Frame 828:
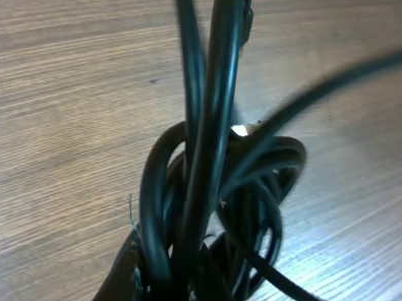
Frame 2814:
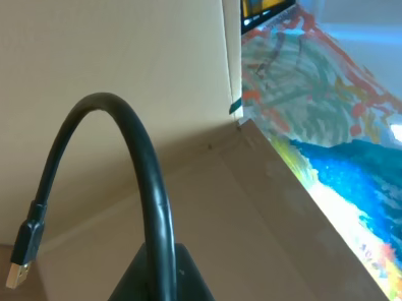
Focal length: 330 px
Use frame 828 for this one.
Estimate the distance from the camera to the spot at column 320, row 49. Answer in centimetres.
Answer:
41.2 centimeters
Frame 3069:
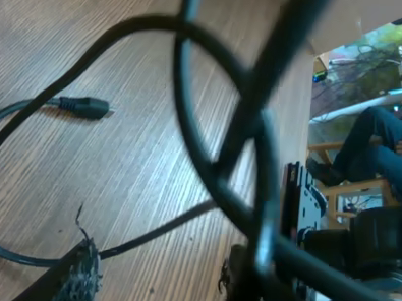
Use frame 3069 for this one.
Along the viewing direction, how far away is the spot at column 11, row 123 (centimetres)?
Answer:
22.4 centimeters
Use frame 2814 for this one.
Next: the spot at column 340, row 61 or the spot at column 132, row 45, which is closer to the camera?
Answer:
The spot at column 132, row 45
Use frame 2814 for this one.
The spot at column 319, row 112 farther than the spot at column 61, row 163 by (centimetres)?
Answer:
205.9 centimeters
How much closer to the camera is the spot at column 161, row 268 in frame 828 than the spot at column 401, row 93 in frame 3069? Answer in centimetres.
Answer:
196.2 centimeters
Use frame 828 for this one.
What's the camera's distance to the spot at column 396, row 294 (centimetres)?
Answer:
46.7 centimeters
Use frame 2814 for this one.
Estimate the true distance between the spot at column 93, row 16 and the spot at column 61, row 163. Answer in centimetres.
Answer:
35.8 centimeters
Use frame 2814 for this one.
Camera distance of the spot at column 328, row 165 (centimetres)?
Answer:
257.4 centimeters
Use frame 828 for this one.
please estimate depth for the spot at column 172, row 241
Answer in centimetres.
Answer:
8.6 centimeters
